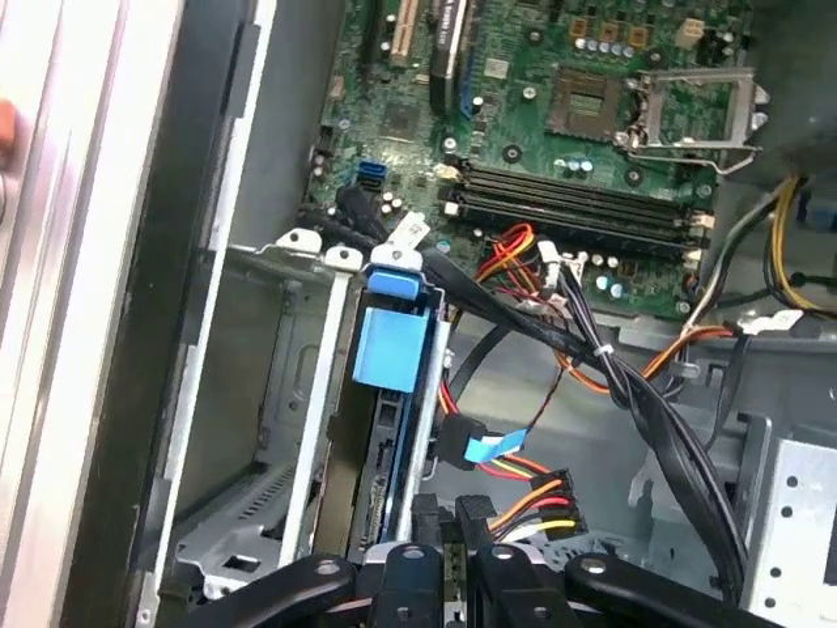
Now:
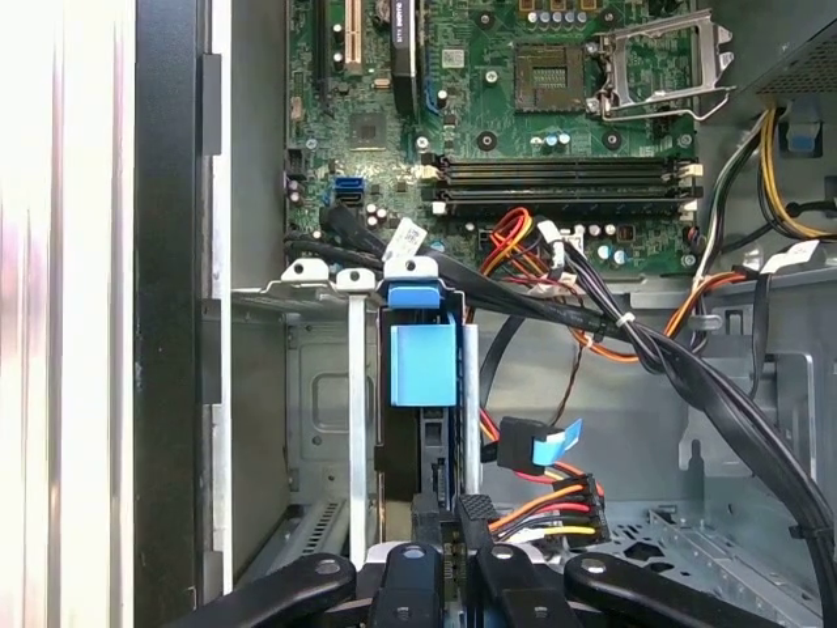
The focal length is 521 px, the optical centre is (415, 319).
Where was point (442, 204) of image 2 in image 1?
[455, 206]
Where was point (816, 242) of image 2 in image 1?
[801, 313]
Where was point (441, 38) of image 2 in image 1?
[489, 47]
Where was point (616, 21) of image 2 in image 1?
[662, 62]
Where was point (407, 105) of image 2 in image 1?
[439, 105]
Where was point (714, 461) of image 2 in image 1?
[662, 503]
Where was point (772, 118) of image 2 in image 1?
[793, 186]
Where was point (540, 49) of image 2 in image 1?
[582, 75]
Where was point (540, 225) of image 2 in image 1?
[540, 244]
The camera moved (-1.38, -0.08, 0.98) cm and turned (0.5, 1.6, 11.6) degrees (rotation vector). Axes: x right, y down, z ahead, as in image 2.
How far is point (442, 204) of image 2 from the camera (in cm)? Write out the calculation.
Same point in image 1: (455, 206)
Lens distortion: small
With the camera's turn undone = (455, 206) rotated by (-0.5, -1.6, -11.6) degrees = (417, 207)
Parallax in x = 417 - 442 = -25 px
Pixels from centre = 417 - 415 = 2 px
Depth = (focal length * move right - pixels from centre * move ahead) / parallax = (521 * (-1.38) - 2 * 0.98) / (-25) = (-718.98 - 1.96) / (-25) = -720.94 / (-25) = 28.8 cm
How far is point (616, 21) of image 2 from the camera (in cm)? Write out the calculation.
Same point in image 1: (662, 62)
Lens distortion: small
With the camera's turn undone = (662, 62) rotated by (-0.5, -1.6, -11.6) degrees = (588, 28)
Parallax in x = 588 - 616 = -28 px
Pixels from centre = 588 - 415 = 173 px
Depth = (focal length * move right - pixels from centre * move ahead) / parallax = (521 * (-1.38) - 173 * 0.98) / (-28) = (-718.98 - 169.54) / (-28) = -888.52 / (-28) = 31.7 cm
